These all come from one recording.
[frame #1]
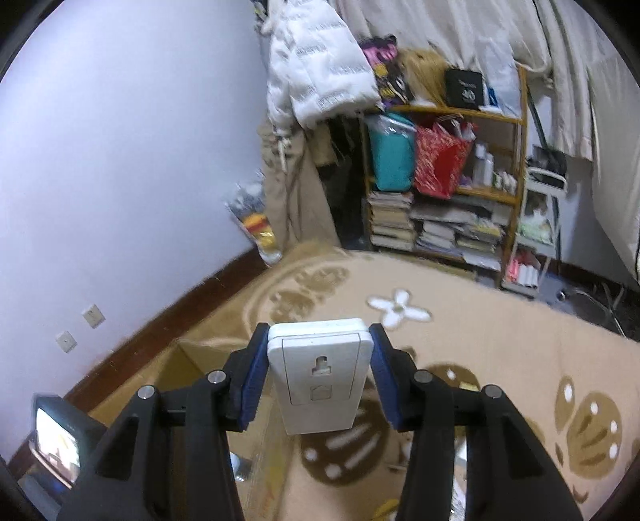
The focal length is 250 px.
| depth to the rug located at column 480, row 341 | 311 millimetres |
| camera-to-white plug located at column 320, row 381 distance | 109 millimetres |
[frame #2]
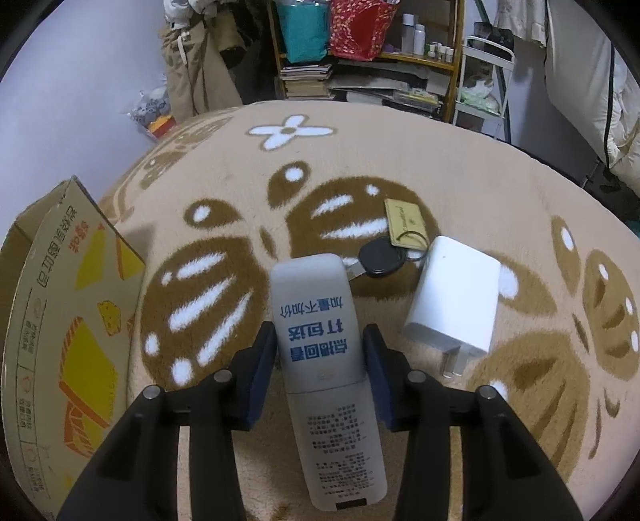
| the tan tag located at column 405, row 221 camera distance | 170 millimetres |
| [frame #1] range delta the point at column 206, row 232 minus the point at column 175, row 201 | 171 millimetres |
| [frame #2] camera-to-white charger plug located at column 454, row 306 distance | 116 millimetres |
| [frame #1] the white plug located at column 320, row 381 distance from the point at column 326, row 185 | 1118 millimetres |
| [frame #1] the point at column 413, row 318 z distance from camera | 376 millimetres |
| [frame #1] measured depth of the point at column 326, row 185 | 1135 millimetres |
